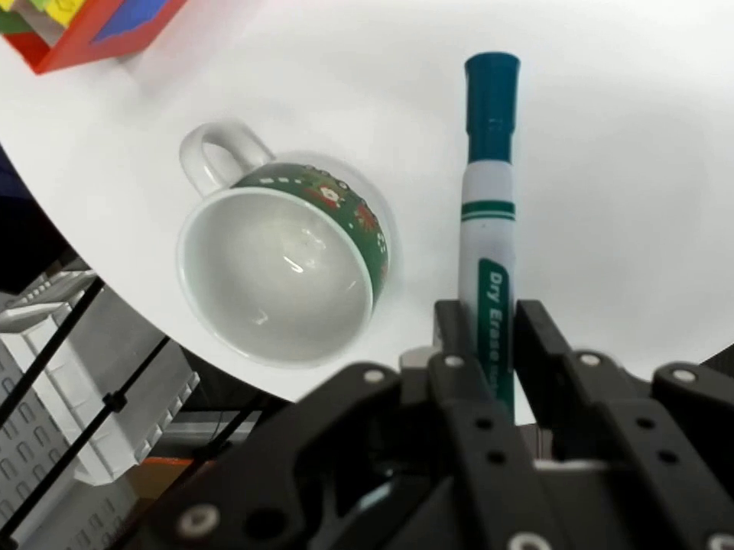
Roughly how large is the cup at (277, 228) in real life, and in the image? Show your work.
Physical size ≈ 13.9 cm
Edge pixels: (232, 347), (306, 153)
Size in pixels = √((306 − 232)² + (347 − 153)²) = 208 px
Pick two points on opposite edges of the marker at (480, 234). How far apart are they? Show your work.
Physical size ≈ 1.6 cm
Edge pixels: (460, 234), (513, 235)
Size in pixels = √((513 − 460)² + (235 − 234)²) = 53 px
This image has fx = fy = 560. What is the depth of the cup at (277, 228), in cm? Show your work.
Depth = focal length × physical size / size in pixels = 560 × 13.9 / 208 = 37.4 cm
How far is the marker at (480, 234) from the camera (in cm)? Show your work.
Depth = focal length × physical size / size in pixels = 560 × 1.6 / 53 = 16.9 cm
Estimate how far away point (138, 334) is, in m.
1.411
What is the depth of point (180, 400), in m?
1.536
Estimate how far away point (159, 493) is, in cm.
167.8
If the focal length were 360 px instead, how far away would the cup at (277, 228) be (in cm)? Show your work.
Depth = focal length × physical size / size in pixels = 360 × 13.9 / 208 = 24.1 cm
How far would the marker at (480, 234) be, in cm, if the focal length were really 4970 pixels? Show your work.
Depth = focal length × physical size / size in pixels = 4970 × 1.6 / 53 = 150.0 cm
